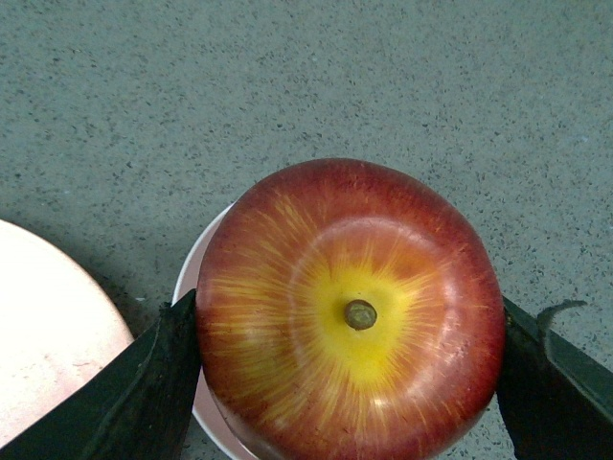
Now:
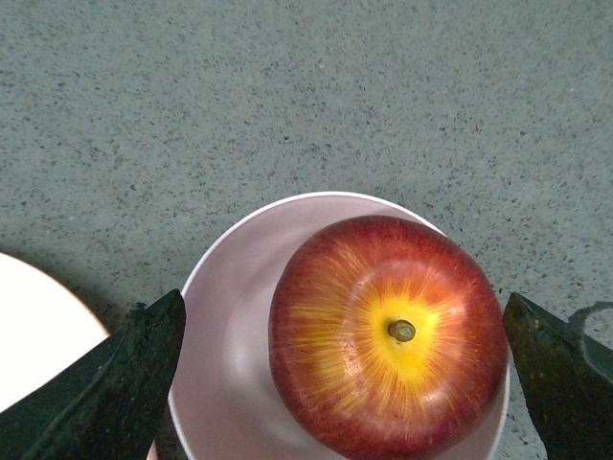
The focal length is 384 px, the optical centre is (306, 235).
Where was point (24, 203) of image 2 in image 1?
[18, 175]
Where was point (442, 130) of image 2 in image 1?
[425, 127]
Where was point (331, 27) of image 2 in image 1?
[324, 22]
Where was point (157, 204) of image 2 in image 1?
[153, 182]
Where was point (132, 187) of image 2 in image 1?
[128, 164]
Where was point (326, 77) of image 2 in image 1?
[318, 69]
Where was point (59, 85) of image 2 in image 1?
[54, 60]
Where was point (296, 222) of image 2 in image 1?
hidden
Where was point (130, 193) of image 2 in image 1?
[126, 170]
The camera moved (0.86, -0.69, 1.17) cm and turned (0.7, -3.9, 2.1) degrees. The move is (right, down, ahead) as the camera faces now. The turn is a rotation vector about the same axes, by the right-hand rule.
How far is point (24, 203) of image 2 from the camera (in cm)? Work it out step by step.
Same point in image 1: (18, 175)
Lens distortion: small
Corrected for the turn = (18, 175) rotated by (-0.7, 3.9, -2.1) degrees = (56, 192)
Parallax in x = 56 - 24 = 32 px
Pixels from centre = 56 - 306 = -250 px
Depth = (focal length · move right - pixels from centre · move ahead) / parallax = (384 · 0.86 - (-250) · 1.17) / 32 = (330.24 - (-292.5)) / 32 = 622.74 / 32 = 19.5 cm
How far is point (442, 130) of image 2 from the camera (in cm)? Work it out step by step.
Same point in image 1: (425, 127)
Lens distortion: small
Corrected for the turn = (425, 127) rotated by (-0.7, 3.9, -2.1) degrees = (450, 125)
Parallax in x = 450 - 442 = 8 px, too small to triangulate
Estimated depth ≈ 22.9 cm
